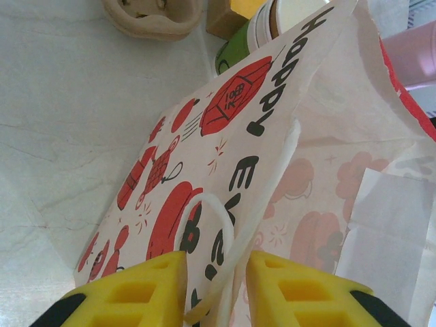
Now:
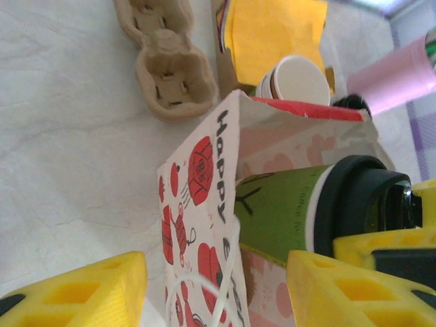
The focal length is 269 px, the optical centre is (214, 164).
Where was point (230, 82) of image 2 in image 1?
[221, 7]
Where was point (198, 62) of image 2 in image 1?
out of view
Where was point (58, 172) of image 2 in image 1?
out of view
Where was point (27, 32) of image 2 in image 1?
out of view
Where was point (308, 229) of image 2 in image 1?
moved
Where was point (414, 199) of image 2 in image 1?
moved
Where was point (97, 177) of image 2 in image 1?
[19, 87]
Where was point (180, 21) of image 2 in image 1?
out of view
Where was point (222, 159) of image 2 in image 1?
moved
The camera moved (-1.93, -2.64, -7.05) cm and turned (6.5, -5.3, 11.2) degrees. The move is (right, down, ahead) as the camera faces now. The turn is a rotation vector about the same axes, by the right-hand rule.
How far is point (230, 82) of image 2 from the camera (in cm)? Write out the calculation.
Match in image 1: (221, 7)
Lens distortion: small
Without the rotation = (221, 7) rotated by (-6.5, 5.3, -11.2) degrees = (219, 44)
Parallax in y = 44 - 82 = -38 px
Pixels from centre = 44 - 164 = -120 px
Depth = (focal length * move down - pixels from centre * move ahead) / parallax = (269 * (-2.64) - (-120) * (-7.05)) / (-38) = (-710.16 - 846) / (-38) = -1556.16 / (-38) = 41.0 cm
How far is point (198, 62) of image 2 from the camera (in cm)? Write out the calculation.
Match in image 1: out of view, so can't triangulate
Depth ≈ 38.2 cm
